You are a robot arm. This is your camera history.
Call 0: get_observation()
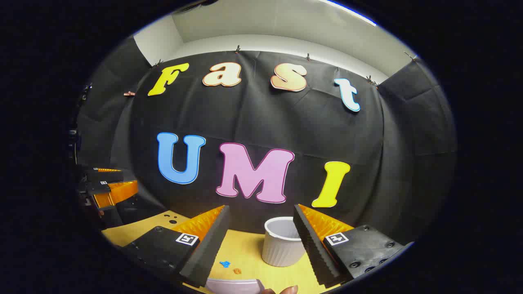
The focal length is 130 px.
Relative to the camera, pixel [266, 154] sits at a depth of fifty-eight centimetres.
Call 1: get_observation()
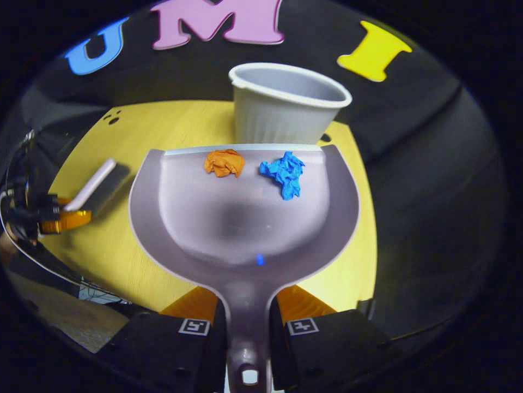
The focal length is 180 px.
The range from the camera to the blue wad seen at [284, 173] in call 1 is eighteen centimetres.
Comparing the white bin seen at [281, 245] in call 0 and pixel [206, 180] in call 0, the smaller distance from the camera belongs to the white bin seen at [281, 245] in call 0.
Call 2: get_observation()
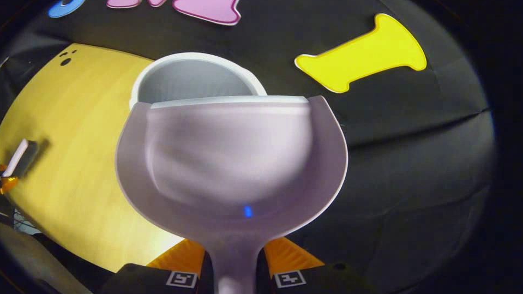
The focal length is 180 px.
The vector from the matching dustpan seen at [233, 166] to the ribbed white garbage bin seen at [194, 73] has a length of twenty-five centimetres.
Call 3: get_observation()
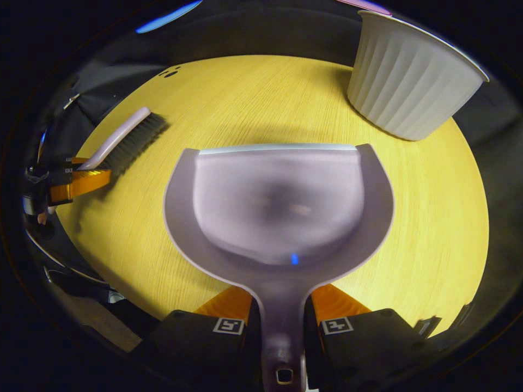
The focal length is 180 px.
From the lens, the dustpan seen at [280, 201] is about eighteen centimetres away.
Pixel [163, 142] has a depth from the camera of twenty-nine centimetres.
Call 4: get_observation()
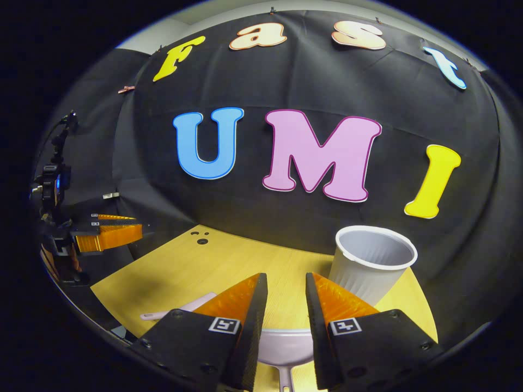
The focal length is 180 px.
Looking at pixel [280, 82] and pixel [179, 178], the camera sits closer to pixel [280, 82].
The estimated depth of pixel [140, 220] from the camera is sixty-two centimetres.
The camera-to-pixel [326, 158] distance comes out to forty-six centimetres.
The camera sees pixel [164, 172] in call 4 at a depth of sixty-nine centimetres.
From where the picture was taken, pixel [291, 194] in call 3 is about eighteen centimetres away.
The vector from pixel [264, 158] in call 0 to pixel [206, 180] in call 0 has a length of thirty-two centimetres.
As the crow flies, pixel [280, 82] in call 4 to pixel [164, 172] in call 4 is sixty-one centimetres.
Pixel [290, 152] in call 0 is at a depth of fifty-eight centimetres.
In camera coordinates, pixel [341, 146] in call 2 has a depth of fifteen centimetres.
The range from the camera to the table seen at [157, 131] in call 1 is forty-six centimetres.
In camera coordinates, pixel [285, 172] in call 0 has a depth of fifty-nine centimetres.
